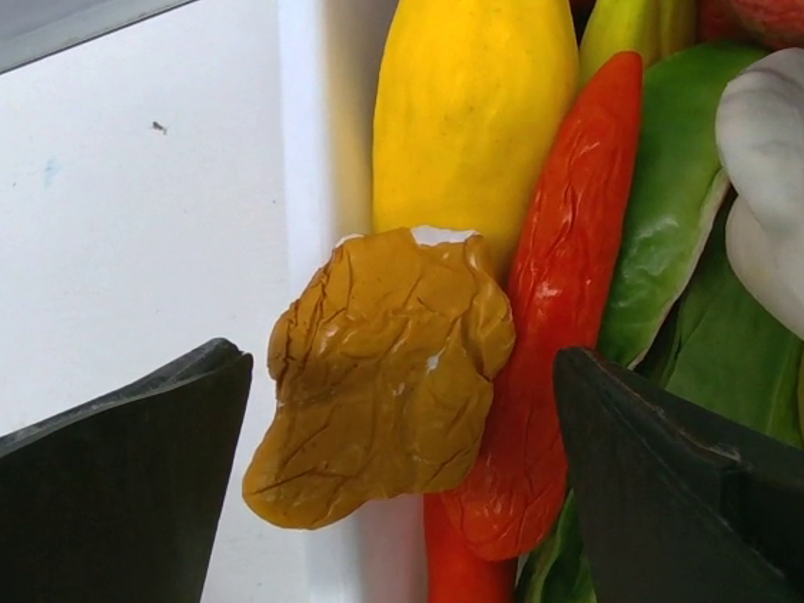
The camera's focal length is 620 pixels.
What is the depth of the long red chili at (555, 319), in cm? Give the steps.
True size: about 14.3 cm
Endpoints: (485, 558), (635, 53)
Size in the image = sqrt((635 - 485)^2 + (558 - 53)^2) = 527 px
Distance = focal length * true size / size in the image = 620 * 14.3 / 527 = 16.8 cm
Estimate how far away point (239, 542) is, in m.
0.336
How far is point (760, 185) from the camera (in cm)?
14.0
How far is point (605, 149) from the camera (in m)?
0.157
